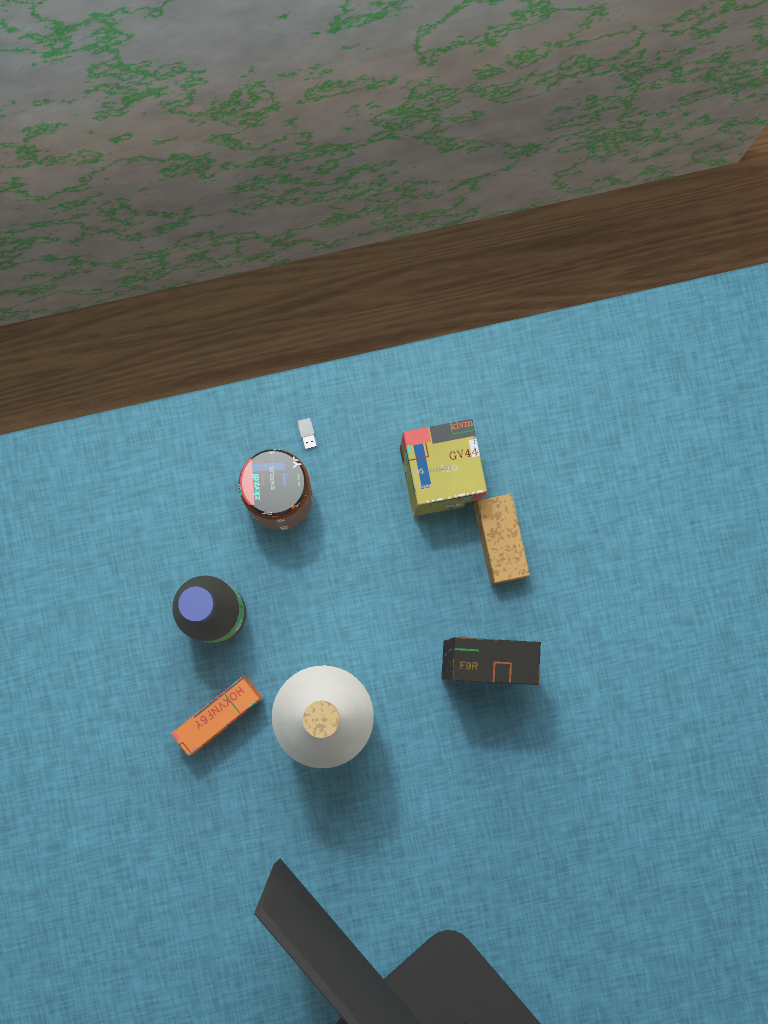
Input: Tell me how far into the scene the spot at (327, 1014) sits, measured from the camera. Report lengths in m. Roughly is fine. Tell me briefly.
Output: About 1.7 meters from the camera.
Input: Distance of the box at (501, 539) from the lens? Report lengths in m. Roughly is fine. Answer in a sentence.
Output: Its depth is about 1.6 meters.
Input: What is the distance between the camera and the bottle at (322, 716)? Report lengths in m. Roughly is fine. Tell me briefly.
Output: 1.4 meters, roughly.
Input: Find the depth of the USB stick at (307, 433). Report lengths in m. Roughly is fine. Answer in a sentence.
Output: It's roughly 1.7 meters from the lens.
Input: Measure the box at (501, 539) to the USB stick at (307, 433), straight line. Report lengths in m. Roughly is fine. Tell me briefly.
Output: approx 0.2 meters
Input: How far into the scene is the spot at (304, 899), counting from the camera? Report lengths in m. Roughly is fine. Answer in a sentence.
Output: I'd say 1.5 meters.
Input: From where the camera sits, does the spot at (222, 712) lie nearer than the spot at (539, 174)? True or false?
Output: True
